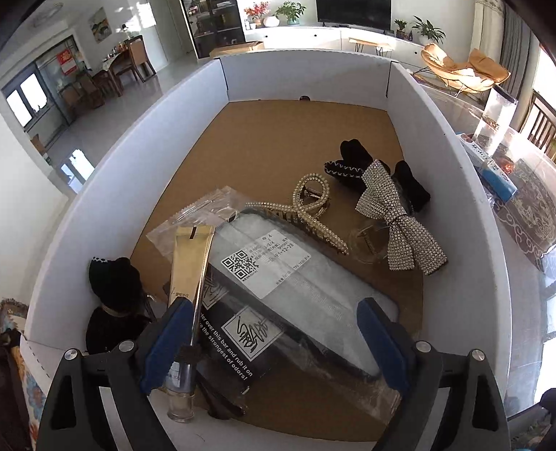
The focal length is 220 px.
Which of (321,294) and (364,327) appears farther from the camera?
(321,294)

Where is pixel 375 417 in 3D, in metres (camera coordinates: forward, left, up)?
(0.106, -0.074, -0.141)

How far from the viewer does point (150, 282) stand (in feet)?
0.607

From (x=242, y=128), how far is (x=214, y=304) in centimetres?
25.6

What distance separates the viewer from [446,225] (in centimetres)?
13.2

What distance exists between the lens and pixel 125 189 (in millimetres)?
187

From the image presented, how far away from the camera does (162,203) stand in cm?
23.7

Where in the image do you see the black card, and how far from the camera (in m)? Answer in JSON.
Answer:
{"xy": [227, 345], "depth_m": 0.121}

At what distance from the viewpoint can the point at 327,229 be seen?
0.168m

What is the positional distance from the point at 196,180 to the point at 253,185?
2.89 inches

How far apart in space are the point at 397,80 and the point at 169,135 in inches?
12.24

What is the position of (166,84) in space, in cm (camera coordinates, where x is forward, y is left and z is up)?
(214.4, 138.5, 181.8)

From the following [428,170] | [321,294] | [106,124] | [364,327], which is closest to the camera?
[364,327]

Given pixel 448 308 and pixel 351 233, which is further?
pixel 351 233

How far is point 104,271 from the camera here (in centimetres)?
14.1

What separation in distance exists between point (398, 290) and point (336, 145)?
186mm

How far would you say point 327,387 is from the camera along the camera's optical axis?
0.415 ft

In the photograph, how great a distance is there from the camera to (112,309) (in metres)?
0.141
